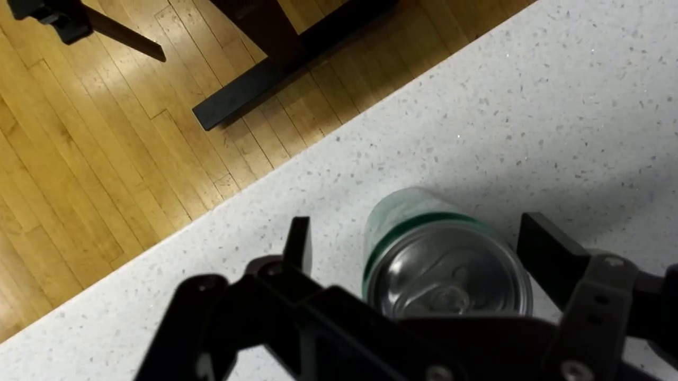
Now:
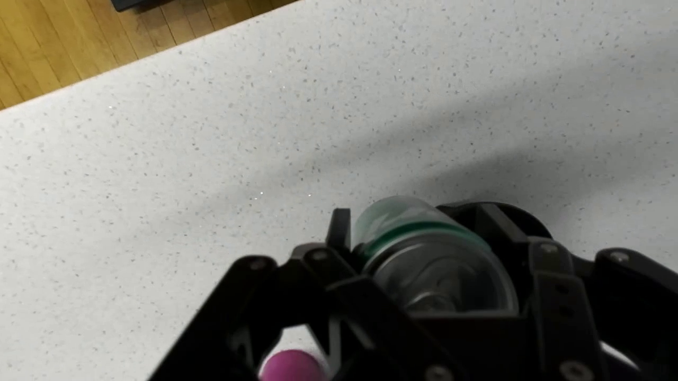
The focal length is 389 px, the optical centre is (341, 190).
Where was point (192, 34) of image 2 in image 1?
[274, 135]
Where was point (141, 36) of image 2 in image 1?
[228, 148]
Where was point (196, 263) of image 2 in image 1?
out of view
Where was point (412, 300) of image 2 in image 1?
moved
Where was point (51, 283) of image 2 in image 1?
out of view
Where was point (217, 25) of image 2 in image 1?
[297, 122]
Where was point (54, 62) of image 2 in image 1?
[156, 190]
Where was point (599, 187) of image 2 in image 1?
out of view
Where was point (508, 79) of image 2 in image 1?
out of view
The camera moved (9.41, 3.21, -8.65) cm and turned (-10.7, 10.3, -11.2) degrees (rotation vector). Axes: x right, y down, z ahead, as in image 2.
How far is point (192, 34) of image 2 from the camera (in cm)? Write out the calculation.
Match in image 1: (274, 135)
Lens distortion: small
Corrected for the turn = (274, 135) rotated by (10.7, -10.3, 11.2) degrees = (215, 33)
Parallax in x = 215 - 192 = 23 px
Pixels from centre = 215 - 341 = -126 px
Depth = (focal length · move right - pixels from centre · move ahead) / parallax = (389 · 9.41 - (-126) · (-8.65)) / 23 = (3660.49 - 1089.9) / 23 = 2570.59 / 23 = 111.8 cm
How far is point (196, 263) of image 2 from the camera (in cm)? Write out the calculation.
Match in image 1: out of view, so can't triangulate
Estimated depth ≈ 34.7 cm
